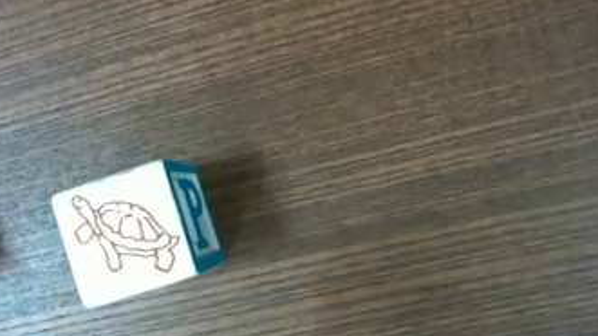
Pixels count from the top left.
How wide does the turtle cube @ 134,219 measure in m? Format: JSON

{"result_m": 0.037}

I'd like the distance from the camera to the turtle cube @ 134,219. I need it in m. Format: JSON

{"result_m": 0.142}

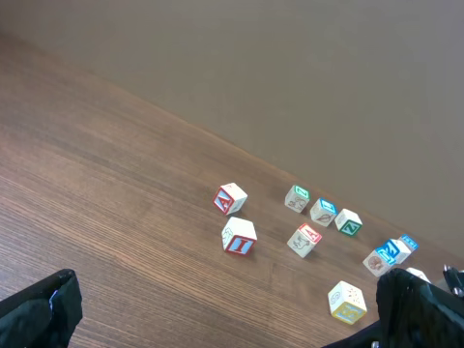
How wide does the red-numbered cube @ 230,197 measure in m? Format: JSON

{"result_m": 0.038}

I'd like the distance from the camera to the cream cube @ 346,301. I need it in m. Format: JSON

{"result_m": 0.345}

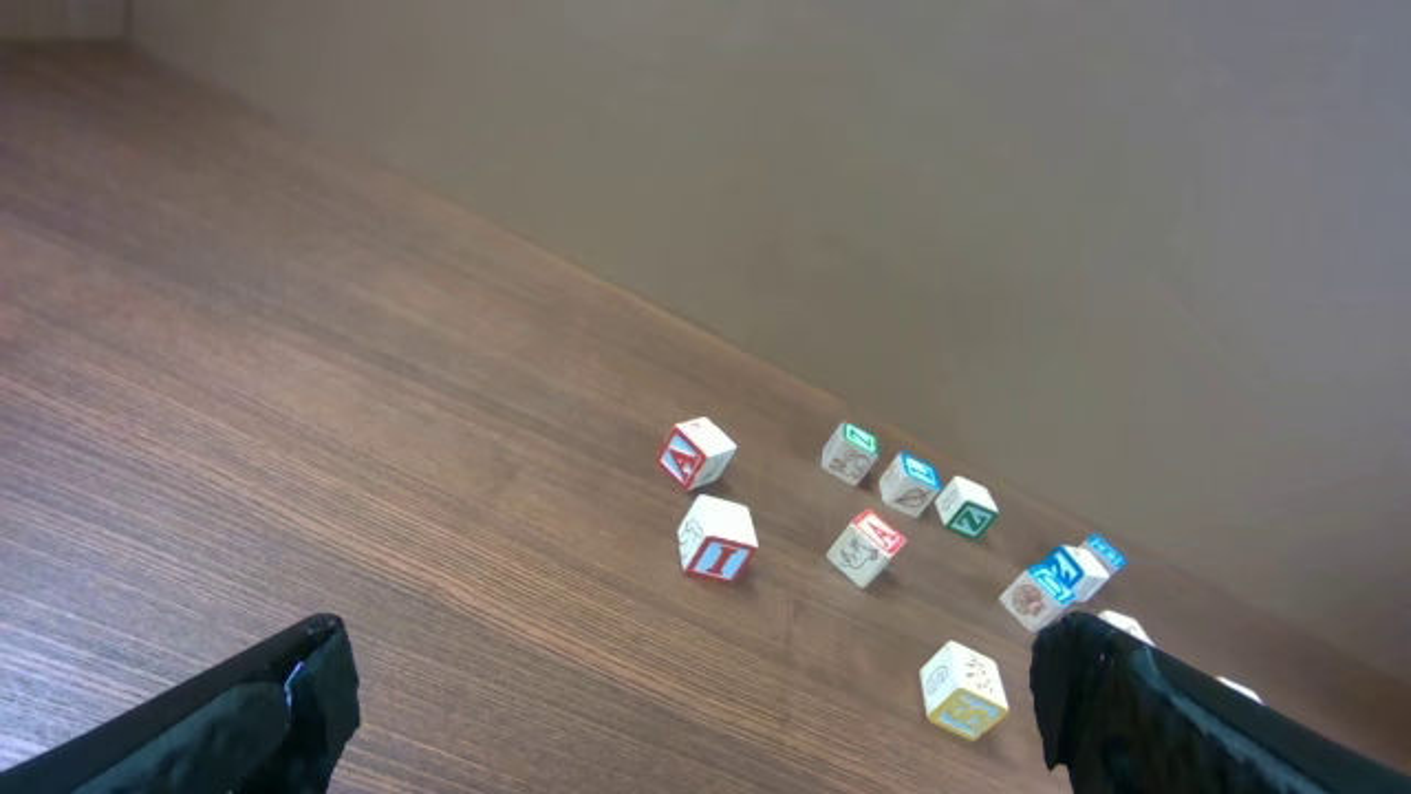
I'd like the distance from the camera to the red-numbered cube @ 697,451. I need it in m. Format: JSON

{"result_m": 0.413}

